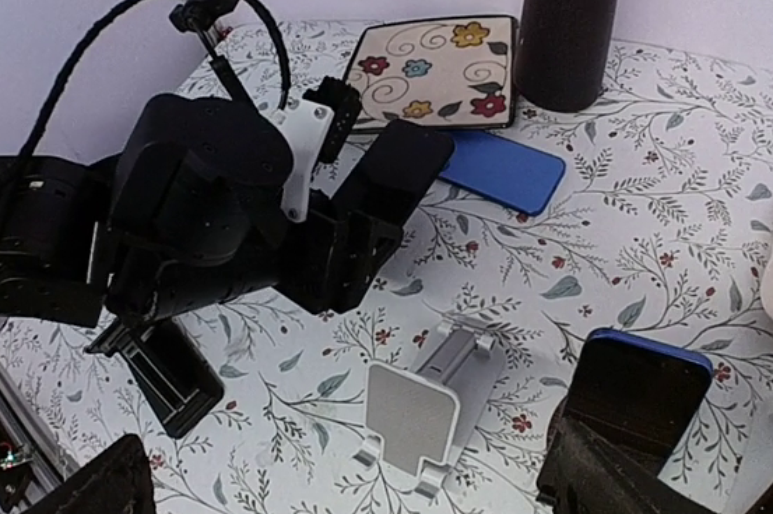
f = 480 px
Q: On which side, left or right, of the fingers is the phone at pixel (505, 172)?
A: Right
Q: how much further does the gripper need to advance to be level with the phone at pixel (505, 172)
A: 350 millimetres
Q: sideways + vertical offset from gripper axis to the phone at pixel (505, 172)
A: Right by 151 millimetres / down by 57 millimetres
